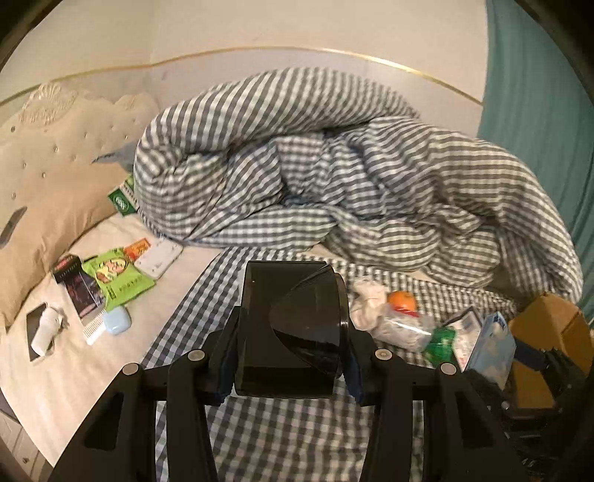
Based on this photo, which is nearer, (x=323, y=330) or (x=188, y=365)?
(x=188, y=365)

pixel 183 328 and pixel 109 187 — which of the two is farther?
pixel 109 187

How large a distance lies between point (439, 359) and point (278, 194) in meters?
0.456

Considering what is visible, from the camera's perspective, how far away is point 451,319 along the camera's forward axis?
328mm

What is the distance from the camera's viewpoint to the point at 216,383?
0.065 metres

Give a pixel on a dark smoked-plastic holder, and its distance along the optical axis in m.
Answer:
[293, 326], 0.091 m

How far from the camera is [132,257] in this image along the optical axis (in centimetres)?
41.3

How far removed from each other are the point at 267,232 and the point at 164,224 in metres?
0.204

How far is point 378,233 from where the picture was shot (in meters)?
0.456

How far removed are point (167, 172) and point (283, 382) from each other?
1.132 feet

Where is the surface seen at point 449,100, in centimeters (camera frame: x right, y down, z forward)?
(87.5, -83.5, 79.3)

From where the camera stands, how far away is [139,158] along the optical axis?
0.912 ft

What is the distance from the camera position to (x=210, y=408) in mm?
227

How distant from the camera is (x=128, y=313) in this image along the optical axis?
1.044 ft

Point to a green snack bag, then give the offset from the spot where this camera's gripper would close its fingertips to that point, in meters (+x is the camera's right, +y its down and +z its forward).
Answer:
(119, 278), offset (-0.292, 0.008, 0.186)

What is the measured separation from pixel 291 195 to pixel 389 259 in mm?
252

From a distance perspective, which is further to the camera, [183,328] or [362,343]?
[183,328]

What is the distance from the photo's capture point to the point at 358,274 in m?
0.441

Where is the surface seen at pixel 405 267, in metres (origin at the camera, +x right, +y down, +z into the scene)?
(0.247, 0.029, 0.438)
